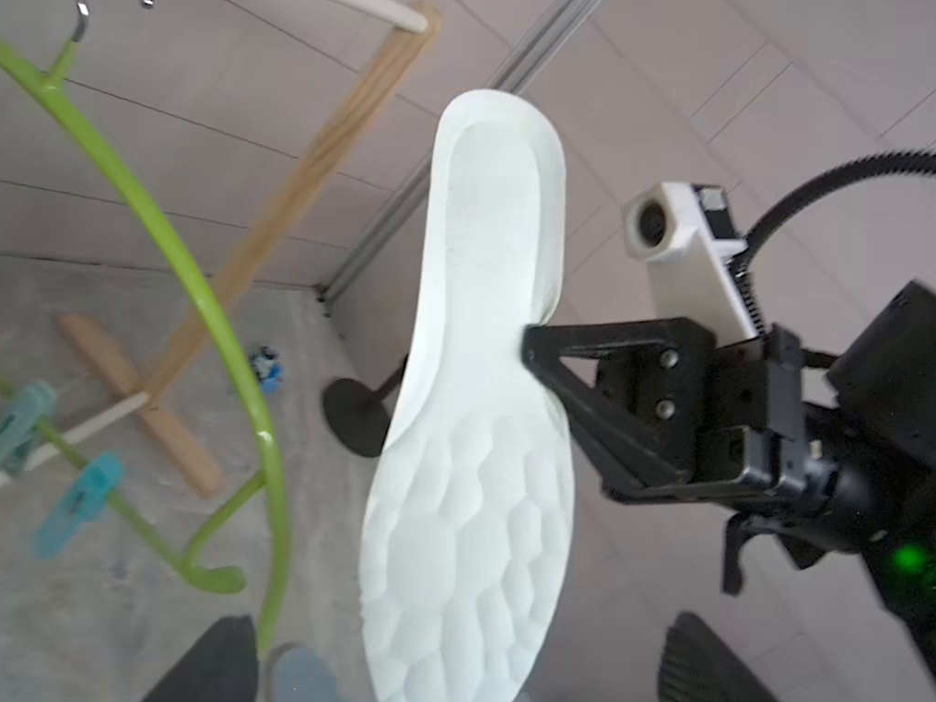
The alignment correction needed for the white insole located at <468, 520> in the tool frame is 0.1 in right and 3.5 in down.
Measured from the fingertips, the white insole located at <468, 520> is 5.5 in away.
